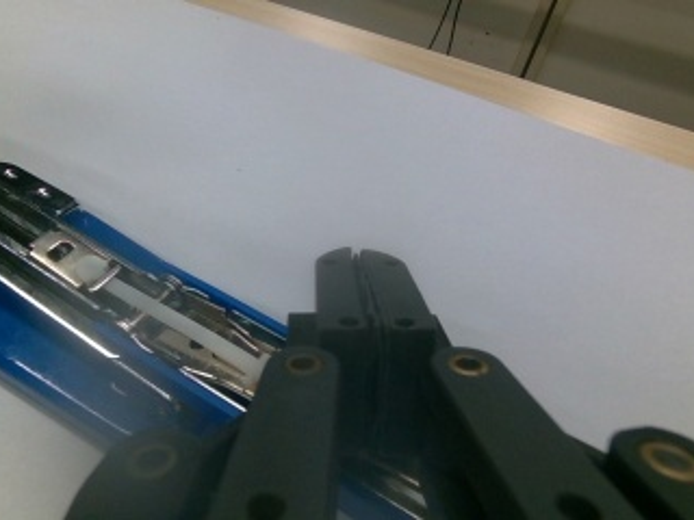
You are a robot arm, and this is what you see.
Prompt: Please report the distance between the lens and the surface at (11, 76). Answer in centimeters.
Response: 22.8

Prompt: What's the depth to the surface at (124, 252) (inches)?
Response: 5.5

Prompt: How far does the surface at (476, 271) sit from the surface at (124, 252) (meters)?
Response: 0.124

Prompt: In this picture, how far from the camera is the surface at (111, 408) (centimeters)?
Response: 11.3

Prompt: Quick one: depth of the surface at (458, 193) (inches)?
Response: 8.4

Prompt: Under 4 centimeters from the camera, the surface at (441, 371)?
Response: No

